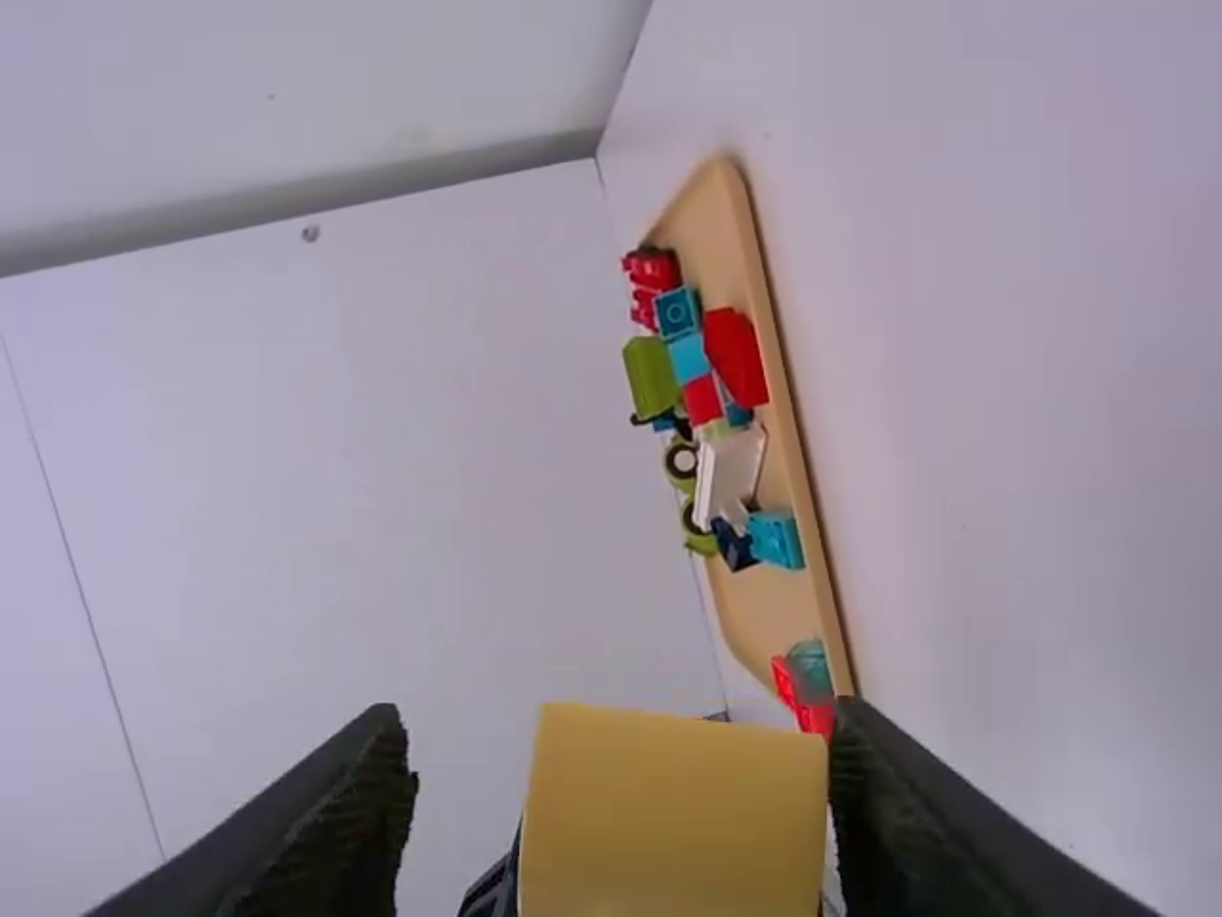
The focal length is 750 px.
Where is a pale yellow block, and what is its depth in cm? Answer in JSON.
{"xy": [659, 816], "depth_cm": 8.2}
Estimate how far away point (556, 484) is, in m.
0.799
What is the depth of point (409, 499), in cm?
77.9
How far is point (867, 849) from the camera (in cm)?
8.1
